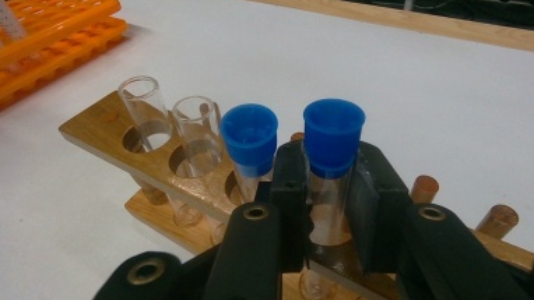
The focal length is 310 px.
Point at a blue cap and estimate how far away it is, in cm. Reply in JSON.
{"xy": [334, 116], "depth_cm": 7.3}
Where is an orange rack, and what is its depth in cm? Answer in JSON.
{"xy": [62, 13], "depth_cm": 33.4}
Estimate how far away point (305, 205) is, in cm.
7.6
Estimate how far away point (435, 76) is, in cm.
30.1
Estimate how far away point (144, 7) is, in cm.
44.9
